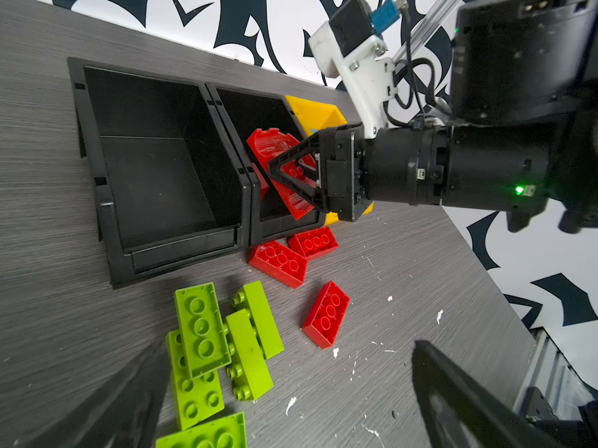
Suppose the yellow container at (319,115) doesn't move. Would the red lego at (321,325) have to travel farther from the camera or closer to the camera to reach it? Farther.
Direction in the image for moving the red lego at (321,325) to the yellow container at (319,115)? Answer up or down. Up.
Along the horizontal axis, is the gripper to the left of the red lego at (321,325)? True or false? True.
gripper right or left of the yellow container at (319,115)? Left.
